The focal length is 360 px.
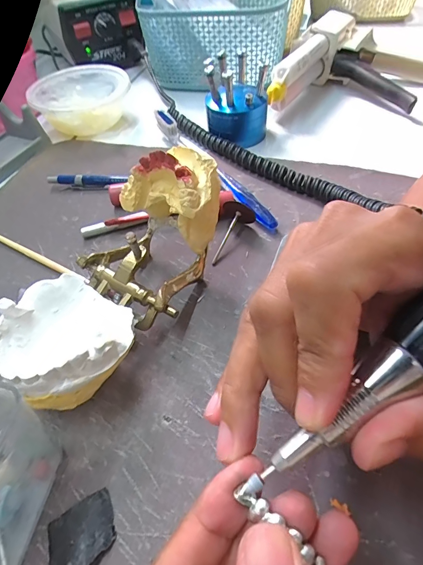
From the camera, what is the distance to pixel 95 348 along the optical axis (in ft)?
0.537

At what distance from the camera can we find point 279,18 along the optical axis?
1.155ft

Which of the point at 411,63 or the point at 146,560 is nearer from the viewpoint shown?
the point at 146,560

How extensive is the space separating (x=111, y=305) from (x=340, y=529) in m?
0.139

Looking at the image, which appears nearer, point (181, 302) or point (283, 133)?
point (181, 302)

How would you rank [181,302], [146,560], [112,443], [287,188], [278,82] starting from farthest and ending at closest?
[278,82]
[287,188]
[181,302]
[112,443]
[146,560]

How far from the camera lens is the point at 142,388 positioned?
19.5 centimetres

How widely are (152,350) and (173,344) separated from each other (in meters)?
0.013

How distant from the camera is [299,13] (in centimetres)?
43.4

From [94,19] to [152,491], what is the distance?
19.93 inches

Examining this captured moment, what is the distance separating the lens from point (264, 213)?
0.262m

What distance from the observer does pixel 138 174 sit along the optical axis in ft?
0.667

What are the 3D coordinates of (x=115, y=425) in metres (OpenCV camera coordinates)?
(-0.049, 0.073, 0.184)

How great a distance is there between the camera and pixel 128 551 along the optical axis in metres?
0.151

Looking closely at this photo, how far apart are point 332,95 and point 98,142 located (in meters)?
0.266

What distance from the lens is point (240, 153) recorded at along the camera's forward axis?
31.4cm

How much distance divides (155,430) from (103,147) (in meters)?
0.287

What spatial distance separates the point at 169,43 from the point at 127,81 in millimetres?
68

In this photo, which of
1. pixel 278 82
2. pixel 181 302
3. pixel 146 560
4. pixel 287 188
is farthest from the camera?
pixel 278 82

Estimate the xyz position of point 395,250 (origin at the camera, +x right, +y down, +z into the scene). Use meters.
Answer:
(0.055, -0.010, 0.107)

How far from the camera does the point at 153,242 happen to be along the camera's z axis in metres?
0.266

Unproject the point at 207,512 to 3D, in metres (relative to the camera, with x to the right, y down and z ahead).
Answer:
(-0.001, 0.071, 0.112)

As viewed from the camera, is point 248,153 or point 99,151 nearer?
point 248,153
